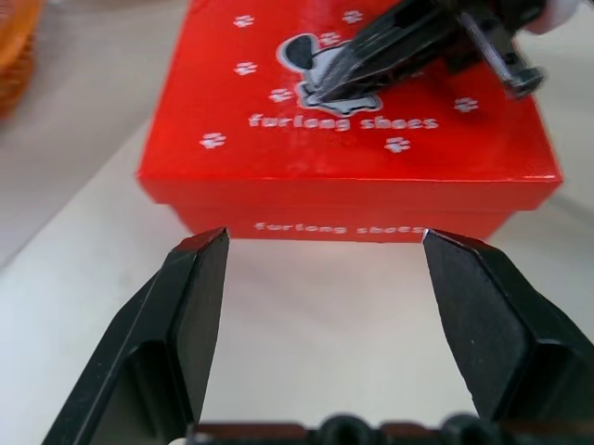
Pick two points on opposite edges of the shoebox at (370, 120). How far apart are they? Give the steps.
Real size ≈ 18.6 cm
Edge pixels: (154, 120), (540, 120)
Apparent size = 540 − 154 = 386 px
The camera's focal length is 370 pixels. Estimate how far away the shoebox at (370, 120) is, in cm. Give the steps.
Distance = focal length × real size ÷ apparent size = 370 × 18.6 ÷ 386 = 17.8 cm
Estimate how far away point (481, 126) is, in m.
0.169
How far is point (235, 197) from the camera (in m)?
0.179
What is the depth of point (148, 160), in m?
0.174
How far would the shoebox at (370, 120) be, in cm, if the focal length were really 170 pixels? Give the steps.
Distance = focal length × real size ÷ apparent size = 170 × 18.6 ÷ 386 = 8.2 cm
